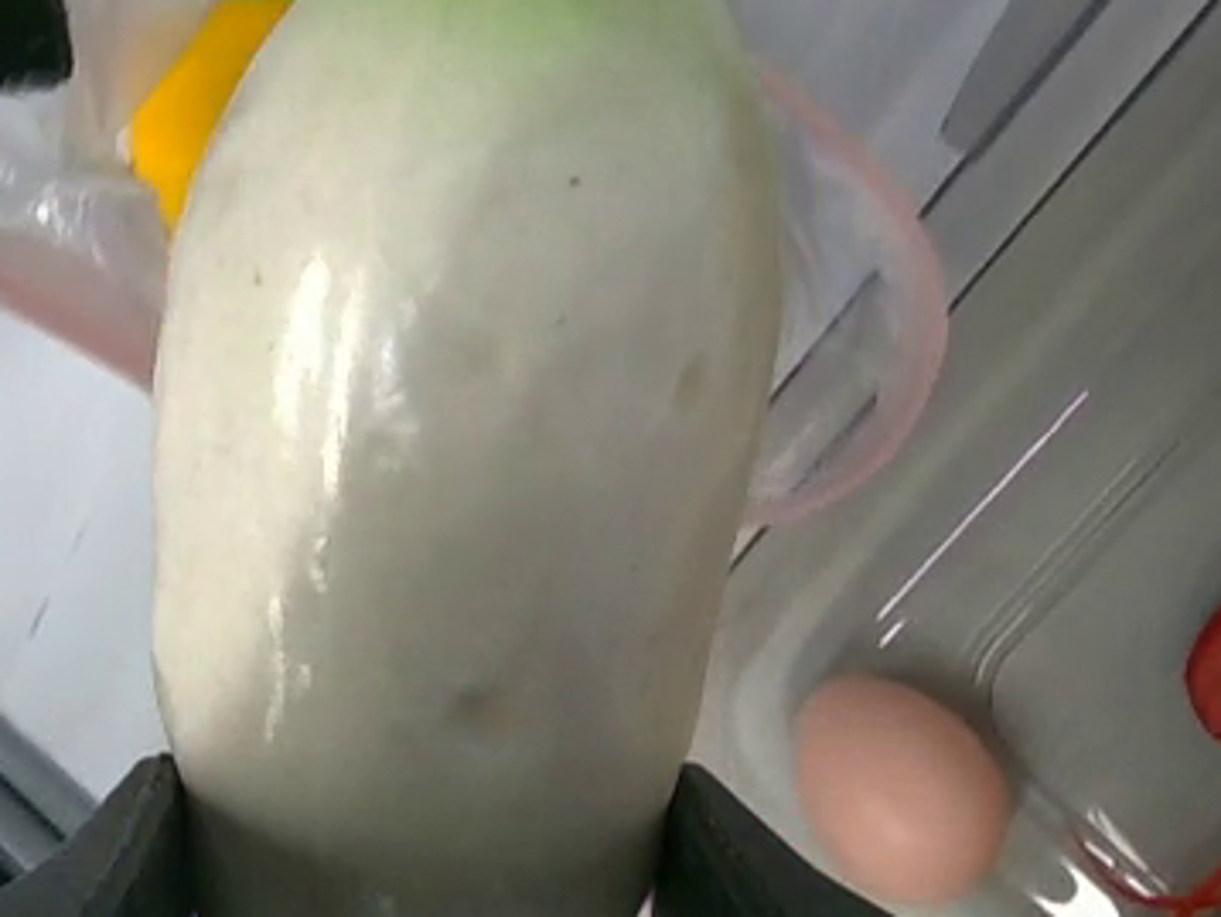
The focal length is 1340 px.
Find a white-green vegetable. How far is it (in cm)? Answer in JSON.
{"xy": [475, 274], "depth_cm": 10.3}
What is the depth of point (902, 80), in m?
0.344
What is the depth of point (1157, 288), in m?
0.318
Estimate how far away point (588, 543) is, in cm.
11.2
